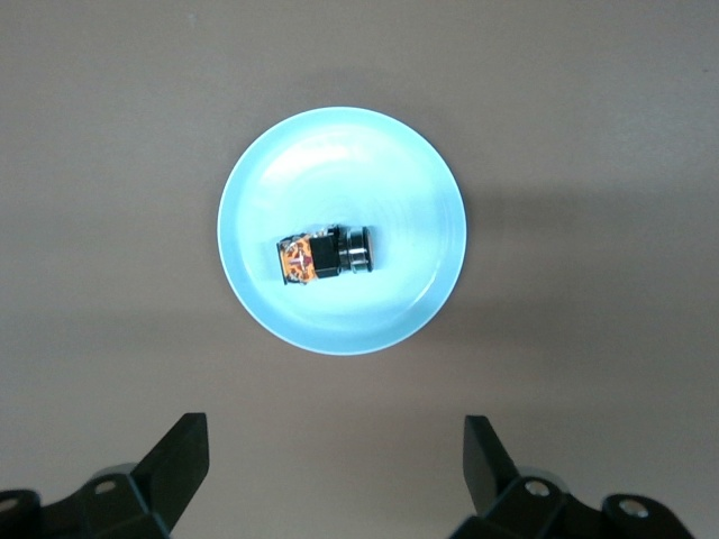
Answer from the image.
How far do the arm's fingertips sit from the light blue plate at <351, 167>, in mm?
213 mm.
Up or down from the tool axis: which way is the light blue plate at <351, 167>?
Up.
